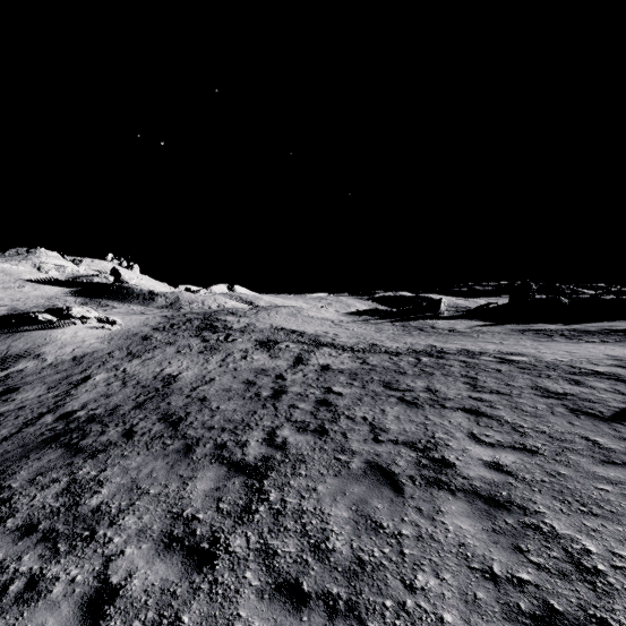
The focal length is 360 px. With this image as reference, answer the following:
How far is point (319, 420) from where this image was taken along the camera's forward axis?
919 centimetres

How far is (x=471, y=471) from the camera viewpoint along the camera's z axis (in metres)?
6.17

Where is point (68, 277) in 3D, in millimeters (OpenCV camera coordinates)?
(-47089, -6779, 70579)

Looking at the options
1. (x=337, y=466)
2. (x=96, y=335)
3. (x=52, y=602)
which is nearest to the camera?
(x=52, y=602)

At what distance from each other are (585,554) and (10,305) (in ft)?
189

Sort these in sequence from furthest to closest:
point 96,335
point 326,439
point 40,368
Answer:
1. point 96,335
2. point 40,368
3. point 326,439

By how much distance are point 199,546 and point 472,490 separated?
394cm

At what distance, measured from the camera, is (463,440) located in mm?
7426

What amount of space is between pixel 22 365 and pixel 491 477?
909 inches

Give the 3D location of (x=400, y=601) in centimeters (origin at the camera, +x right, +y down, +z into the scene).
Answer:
(86, 283, 369)

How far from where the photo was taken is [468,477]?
5989 mm

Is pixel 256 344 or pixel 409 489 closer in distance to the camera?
pixel 409 489

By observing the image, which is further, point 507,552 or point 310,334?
point 310,334

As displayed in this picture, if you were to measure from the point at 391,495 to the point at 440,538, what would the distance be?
110cm

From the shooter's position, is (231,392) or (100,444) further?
(231,392)

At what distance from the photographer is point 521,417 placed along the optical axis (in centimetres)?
864

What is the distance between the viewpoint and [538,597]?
3645mm

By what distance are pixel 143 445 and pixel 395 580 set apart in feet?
21.3

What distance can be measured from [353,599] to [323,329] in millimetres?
27639

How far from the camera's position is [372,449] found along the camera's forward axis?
7244 mm

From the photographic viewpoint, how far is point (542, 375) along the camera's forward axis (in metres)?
12.8

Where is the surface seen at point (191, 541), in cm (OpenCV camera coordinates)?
(-155, 294, 484)

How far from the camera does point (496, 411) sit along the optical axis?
9108mm
